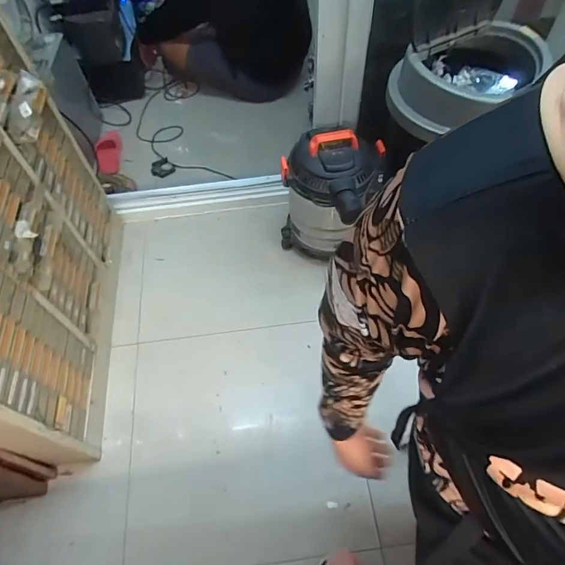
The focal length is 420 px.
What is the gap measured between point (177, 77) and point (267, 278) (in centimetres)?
130.9

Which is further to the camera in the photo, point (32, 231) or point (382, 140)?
point (382, 140)

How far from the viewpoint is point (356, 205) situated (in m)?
1.05

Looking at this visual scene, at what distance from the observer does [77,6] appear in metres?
1.63

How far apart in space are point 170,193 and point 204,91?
739 millimetres

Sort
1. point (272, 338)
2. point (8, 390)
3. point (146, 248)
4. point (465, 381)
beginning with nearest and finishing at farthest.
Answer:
point (465, 381)
point (8, 390)
point (272, 338)
point (146, 248)

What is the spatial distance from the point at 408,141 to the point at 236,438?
922 millimetres

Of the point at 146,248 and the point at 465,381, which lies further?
the point at 146,248

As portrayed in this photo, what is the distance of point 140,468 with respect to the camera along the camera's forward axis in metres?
1.06

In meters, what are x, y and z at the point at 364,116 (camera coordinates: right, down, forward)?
(0.238, -0.481, 1.203)

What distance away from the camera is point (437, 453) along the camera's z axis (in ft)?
1.73

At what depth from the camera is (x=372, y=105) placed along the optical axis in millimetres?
1200

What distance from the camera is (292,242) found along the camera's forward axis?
1392 millimetres

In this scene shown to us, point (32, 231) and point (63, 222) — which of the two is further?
point (63, 222)

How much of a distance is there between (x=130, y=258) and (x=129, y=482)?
28.23 inches

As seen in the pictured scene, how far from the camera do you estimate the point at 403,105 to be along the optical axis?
102.0cm

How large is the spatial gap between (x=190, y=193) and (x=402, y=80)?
2.660ft

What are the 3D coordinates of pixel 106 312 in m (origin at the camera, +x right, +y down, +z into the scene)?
(-0.516, 0.087, 1.222)

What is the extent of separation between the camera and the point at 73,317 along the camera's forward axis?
1.05 meters

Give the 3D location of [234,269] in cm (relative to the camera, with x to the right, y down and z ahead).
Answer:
(-16.1, -4.3, 138.6)

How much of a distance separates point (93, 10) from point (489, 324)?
203.0 cm

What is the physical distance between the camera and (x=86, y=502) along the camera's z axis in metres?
1.06

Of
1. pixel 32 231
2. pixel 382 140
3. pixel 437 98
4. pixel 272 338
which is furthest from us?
pixel 272 338
